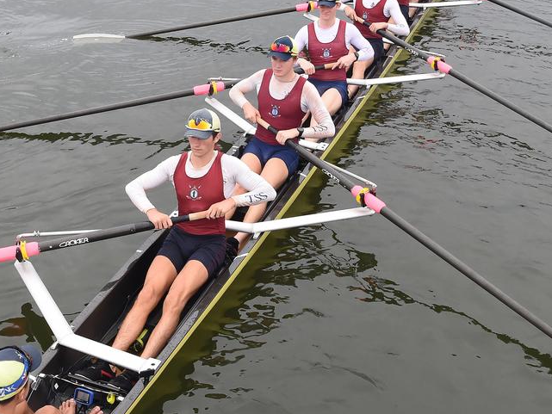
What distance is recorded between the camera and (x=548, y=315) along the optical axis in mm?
8591

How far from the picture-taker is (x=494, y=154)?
39.6 feet

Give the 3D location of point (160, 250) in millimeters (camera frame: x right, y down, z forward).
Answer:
(-1314, 489, 7604)

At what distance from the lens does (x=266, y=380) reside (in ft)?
23.9

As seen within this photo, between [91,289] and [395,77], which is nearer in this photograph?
[91,289]

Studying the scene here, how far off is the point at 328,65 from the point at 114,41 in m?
5.84

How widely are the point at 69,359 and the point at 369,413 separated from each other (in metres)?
3.05

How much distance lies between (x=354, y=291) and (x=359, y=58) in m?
4.50

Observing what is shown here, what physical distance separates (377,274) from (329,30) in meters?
4.32

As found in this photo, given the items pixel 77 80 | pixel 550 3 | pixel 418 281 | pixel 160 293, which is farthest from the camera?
pixel 550 3

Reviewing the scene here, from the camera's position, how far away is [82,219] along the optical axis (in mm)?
9489

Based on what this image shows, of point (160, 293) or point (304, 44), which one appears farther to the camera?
point (304, 44)

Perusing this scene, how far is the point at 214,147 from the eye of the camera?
25.0ft

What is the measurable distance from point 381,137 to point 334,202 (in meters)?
2.51

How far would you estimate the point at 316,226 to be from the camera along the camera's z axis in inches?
388

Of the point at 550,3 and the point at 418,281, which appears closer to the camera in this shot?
the point at 418,281

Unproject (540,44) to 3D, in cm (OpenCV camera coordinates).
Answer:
(651, -403, 1703)

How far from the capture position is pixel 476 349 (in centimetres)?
801

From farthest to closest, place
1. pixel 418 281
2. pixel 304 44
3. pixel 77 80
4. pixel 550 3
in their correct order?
1. pixel 550 3
2. pixel 77 80
3. pixel 304 44
4. pixel 418 281

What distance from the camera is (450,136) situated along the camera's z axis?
12538 mm

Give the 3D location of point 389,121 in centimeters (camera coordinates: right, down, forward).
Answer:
(216, -164, 1301)

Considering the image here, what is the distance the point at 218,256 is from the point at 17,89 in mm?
7334

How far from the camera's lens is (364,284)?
8.84 metres
